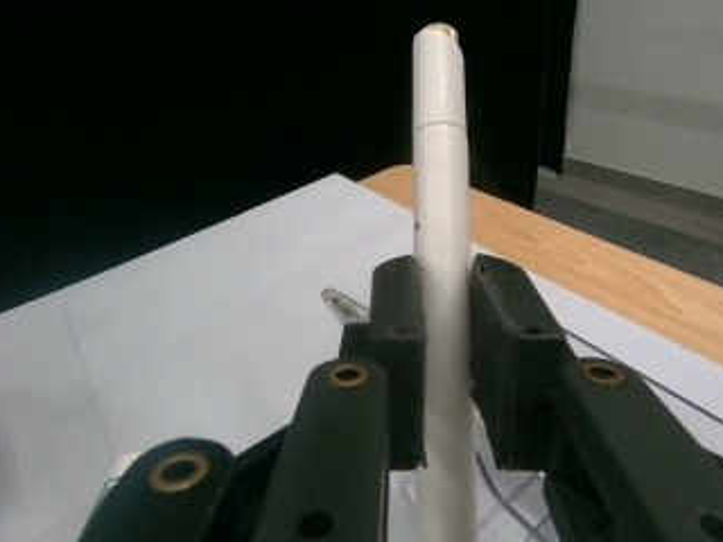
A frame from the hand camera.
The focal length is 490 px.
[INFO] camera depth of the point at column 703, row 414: 24.5 cm.
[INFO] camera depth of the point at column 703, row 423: 24.0 cm.
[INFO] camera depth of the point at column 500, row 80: 122.0 cm.
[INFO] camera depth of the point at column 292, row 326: 36.2 cm.
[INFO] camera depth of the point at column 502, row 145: 132.2 cm.
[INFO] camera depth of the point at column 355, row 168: 109.0 cm.
